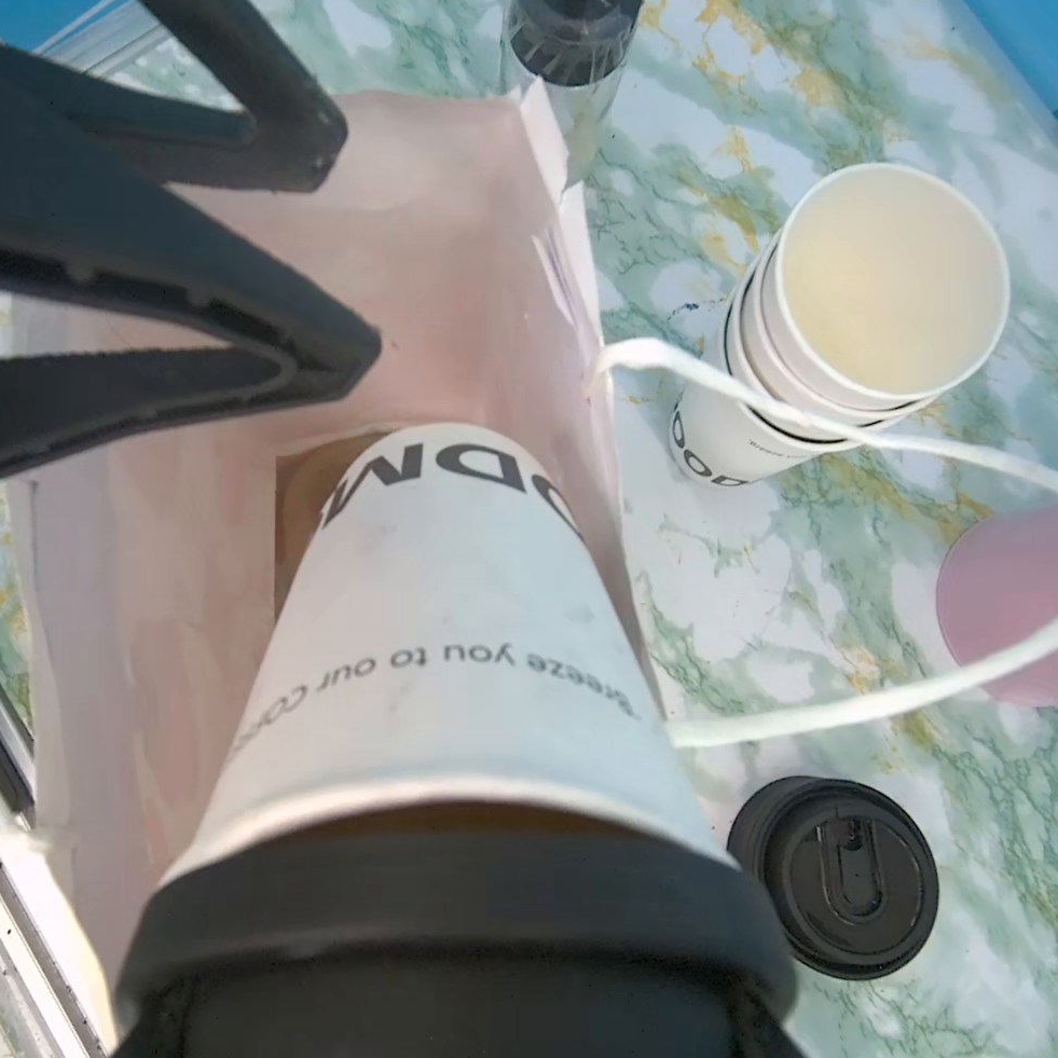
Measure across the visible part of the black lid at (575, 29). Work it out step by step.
Physical size ≈ 5.6 cm
Opposite edges: (513, 29), (633, 29)
Size in the image = 633 - 513 = 120 px
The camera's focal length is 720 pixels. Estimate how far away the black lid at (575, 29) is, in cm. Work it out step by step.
Depth = focal length × physical size / size in the image = 720 × 5.6 / 120 = 33.6 cm
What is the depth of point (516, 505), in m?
0.128
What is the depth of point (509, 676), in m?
0.088
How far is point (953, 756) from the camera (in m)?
0.409
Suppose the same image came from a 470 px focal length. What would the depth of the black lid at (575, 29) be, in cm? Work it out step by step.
Depth = focal length × physical size / size in the image = 470 × 5.6 / 120 = 21.9 cm
